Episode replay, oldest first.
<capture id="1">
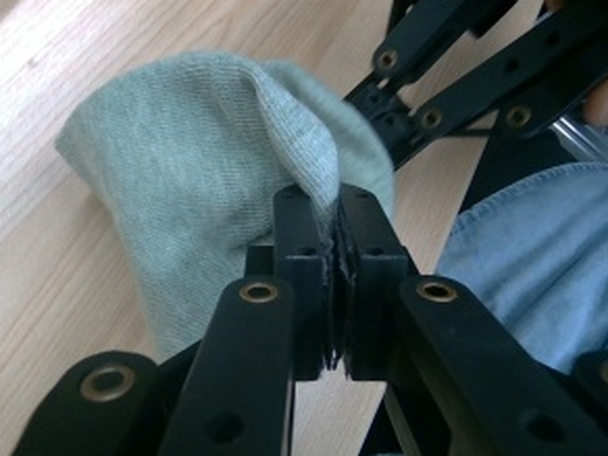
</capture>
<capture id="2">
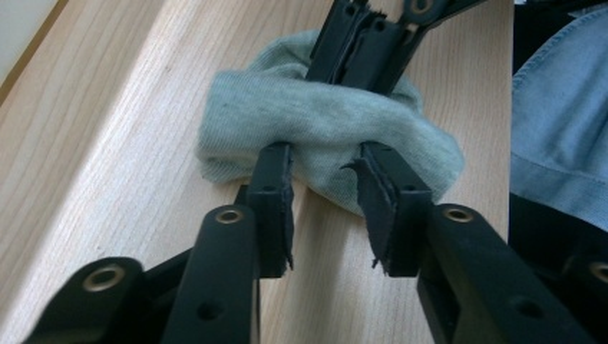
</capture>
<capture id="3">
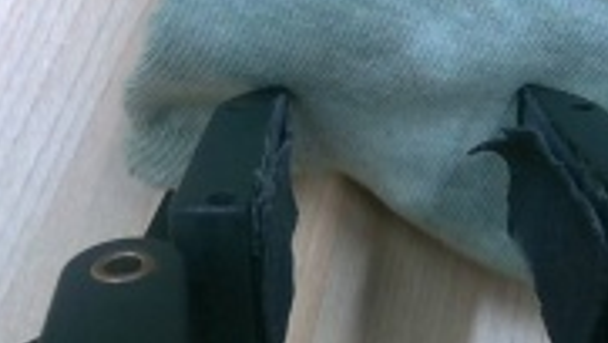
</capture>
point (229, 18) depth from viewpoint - 0.107 metres.
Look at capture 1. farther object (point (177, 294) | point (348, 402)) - Point (348, 402).
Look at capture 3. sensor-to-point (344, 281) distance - 0.127 metres.
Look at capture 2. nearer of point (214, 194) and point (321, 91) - Point (321, 91).
